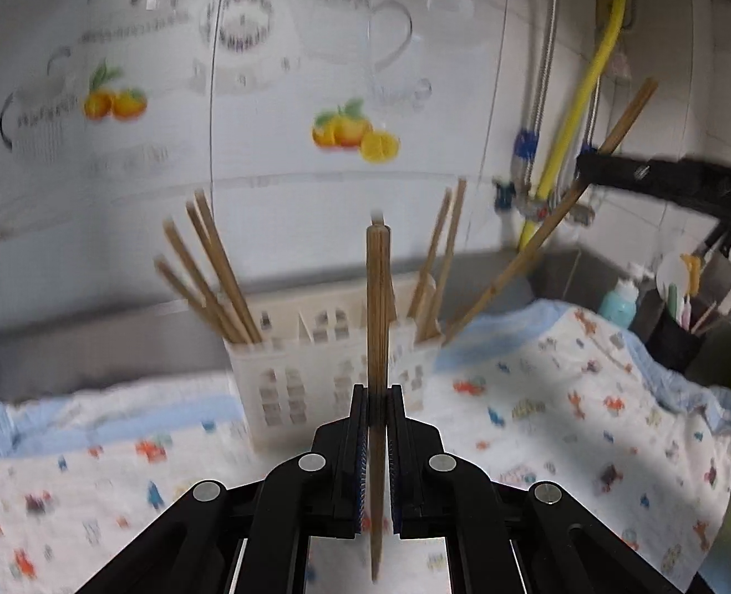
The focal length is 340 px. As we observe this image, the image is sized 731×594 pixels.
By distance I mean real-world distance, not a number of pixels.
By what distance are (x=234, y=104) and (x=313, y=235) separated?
16.6cm

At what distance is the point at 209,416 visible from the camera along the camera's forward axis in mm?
328

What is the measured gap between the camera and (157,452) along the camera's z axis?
0.277m

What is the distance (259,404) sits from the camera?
0.866 ft

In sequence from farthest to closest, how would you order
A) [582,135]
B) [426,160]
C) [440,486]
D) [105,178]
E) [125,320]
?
1. [582,135]
2. [426,160]
3. [125,320]
4. [105,178]
5. [440,486]

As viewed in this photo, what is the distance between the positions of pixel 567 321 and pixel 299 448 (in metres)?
0.477

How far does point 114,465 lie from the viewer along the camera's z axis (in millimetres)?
248

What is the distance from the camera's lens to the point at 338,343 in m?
0.250

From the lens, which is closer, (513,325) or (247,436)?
(247,436)

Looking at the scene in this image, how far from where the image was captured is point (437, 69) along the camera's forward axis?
1.040 ft

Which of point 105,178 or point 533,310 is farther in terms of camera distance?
point 533,310

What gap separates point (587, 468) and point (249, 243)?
455 mm

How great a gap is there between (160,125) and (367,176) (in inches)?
8.78

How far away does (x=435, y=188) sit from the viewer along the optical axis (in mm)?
405

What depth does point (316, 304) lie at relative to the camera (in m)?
0.303

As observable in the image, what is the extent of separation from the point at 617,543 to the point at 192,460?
345 millimetres

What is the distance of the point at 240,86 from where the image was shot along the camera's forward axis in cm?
25.3

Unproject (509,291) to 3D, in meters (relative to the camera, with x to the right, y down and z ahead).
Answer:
(0.244, -0.011, 0.544)

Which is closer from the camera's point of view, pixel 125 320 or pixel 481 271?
pixel 125 320

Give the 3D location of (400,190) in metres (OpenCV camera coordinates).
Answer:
(0.040, -0.125, 0.386)

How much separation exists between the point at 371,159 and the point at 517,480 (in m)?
0.374

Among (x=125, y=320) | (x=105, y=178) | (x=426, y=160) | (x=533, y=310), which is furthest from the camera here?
(x=533, y=310)

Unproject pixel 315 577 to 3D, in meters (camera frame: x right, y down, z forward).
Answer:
(-0.043, 0.223, 0.203)
